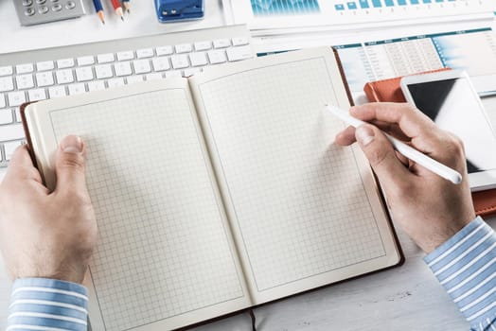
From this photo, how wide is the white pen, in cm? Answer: My estimate is 0.8 cm.
